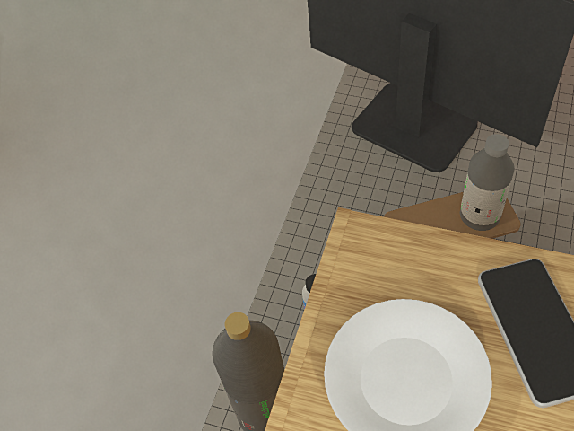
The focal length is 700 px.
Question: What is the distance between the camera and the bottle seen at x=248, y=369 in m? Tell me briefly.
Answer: I'd say 0.9 meters.

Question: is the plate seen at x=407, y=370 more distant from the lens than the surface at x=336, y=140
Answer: No.

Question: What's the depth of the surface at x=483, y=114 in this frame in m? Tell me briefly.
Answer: Somewhere near 1.3 meters.

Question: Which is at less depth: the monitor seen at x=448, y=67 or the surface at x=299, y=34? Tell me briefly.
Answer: Looks like the monitor seen at x=448, y=67.

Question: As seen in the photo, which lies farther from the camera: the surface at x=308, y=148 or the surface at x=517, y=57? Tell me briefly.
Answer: The farther one is the surface at x=308, y=148.

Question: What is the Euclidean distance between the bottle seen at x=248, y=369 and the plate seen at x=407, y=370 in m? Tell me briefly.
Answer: Somewhere around 0.3 meters.

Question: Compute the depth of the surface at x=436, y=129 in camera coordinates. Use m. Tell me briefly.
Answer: Roughly 1.4 meters.

